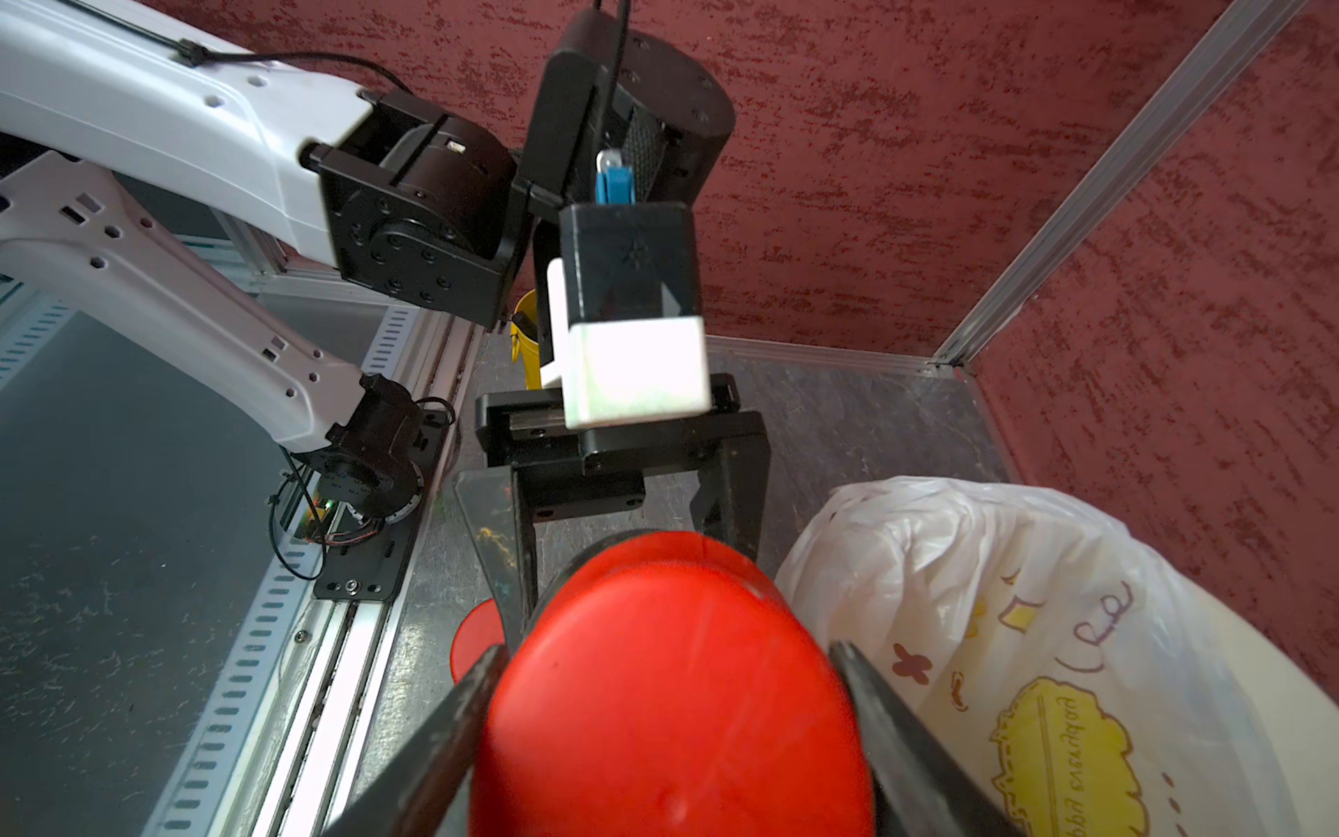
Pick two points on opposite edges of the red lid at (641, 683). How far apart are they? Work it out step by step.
Real size ≈ 5.6 cm
Opposite edges: (499, 683), (842, 683)
Size in pixels = 842 - 499 = 343 px
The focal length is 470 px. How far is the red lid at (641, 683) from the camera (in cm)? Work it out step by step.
Distance from the camera = focal length · real size / size in pixels = 470 · 5.6 / 343 = 7.7 cm
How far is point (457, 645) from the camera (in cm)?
31.2
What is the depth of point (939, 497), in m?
0.23
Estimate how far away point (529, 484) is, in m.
0.19
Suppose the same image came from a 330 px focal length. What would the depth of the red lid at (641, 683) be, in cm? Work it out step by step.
Distance from the camera = focal length · real size / size in pixels = 330 · 5.6 / 343 = 5.4 cm
